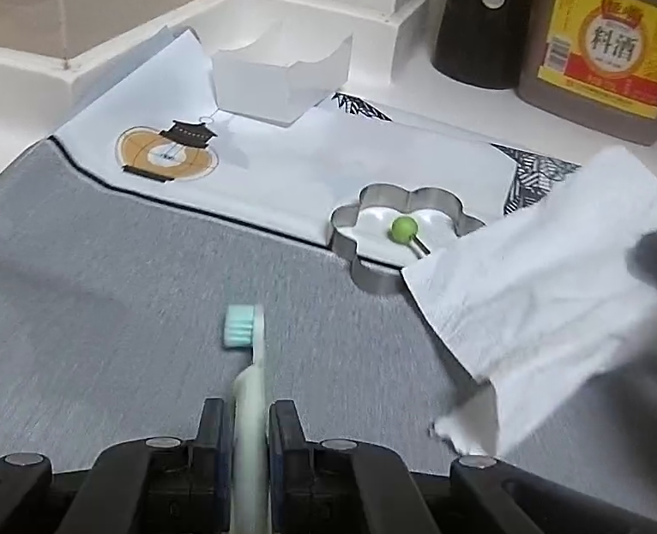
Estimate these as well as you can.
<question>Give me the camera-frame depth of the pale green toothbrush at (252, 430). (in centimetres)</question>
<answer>Roughly 13.7 centimetres.</answer>
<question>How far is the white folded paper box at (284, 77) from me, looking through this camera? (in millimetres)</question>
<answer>Roughly 416 millimetres.</answer>
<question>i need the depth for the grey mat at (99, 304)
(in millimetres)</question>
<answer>Roughly 276 millimetres.</answer>
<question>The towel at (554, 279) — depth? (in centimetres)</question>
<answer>Roughly 27.5 centimetres.</answer>
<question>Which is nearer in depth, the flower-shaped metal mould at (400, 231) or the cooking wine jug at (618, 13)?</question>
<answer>The flower-shaped metal mould.</answer>
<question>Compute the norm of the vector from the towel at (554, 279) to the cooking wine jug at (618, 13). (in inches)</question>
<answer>Roughly 12.3 inches.</answer>
